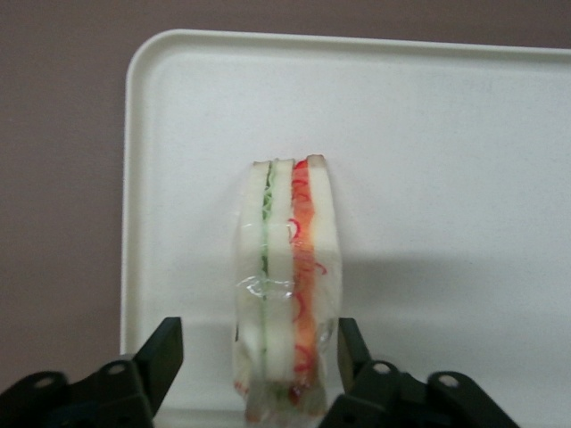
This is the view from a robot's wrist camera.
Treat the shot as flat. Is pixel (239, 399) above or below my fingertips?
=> In the shot, pixel (239, 399) is below the fingertips.
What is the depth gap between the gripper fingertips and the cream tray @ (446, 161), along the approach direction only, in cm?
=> Approximately 7.8 cm.
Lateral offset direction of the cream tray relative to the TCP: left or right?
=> Right, as far as I can tell.
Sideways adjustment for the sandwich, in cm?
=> Something like 1.0 cm to the right.
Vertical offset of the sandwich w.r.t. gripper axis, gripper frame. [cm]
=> A correction of 2.9 cm up.
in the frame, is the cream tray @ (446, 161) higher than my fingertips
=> Yes.
